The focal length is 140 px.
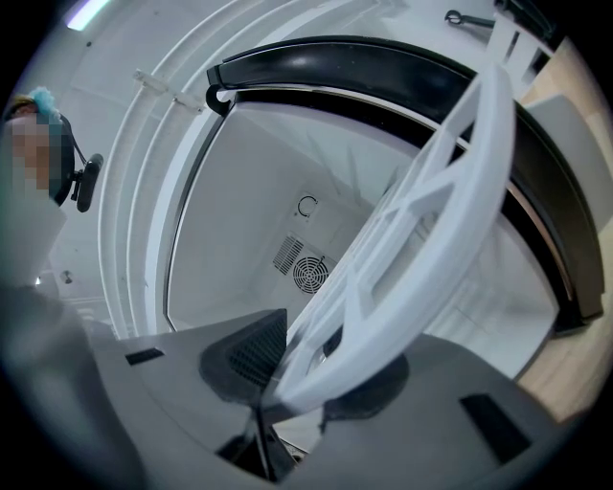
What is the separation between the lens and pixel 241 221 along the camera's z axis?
0.24 meters

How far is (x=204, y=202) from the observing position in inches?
6.56

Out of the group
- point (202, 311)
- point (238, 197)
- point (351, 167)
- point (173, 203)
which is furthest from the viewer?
point (202, 311)

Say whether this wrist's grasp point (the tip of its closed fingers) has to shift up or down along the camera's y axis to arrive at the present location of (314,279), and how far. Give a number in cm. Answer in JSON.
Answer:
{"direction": "down", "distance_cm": 2.9}

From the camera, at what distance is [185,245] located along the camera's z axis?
6.84 inches

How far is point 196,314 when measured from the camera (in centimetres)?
23.9

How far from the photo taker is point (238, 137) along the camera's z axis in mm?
147

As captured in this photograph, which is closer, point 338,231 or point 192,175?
point 192,175

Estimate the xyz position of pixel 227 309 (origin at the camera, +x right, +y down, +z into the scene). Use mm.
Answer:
(-186, 161, 297)

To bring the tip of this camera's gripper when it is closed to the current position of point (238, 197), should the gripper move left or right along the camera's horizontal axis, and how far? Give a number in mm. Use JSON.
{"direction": "left", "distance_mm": 98}

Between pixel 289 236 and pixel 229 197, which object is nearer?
pixel 229 197

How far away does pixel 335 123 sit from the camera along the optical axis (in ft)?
0.28

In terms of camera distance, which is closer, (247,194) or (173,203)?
(173,203)

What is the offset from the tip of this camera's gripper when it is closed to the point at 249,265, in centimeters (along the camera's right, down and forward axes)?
(-13.2, 0.6, 22.8)

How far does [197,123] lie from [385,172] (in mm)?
216

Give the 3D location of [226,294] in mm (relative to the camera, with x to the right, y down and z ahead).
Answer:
(-193, 128, 310)

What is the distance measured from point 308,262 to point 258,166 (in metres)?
0.21

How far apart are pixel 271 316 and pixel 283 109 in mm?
166

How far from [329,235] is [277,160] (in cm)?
17.3

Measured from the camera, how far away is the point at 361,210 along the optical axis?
261 millimetres

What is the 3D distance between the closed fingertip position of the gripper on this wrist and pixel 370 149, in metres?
0.13

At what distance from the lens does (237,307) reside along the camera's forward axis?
1.046 ft

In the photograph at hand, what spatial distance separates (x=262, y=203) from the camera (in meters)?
0.26

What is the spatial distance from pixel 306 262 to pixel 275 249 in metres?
0.09

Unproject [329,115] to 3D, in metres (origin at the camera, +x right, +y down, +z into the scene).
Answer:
(0.016, -0.092, 0.086)

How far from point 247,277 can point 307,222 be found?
0.686 ft

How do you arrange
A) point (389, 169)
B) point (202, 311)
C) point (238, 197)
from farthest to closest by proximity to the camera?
point (202, 311) > point (238, 197) > point (389, 169)
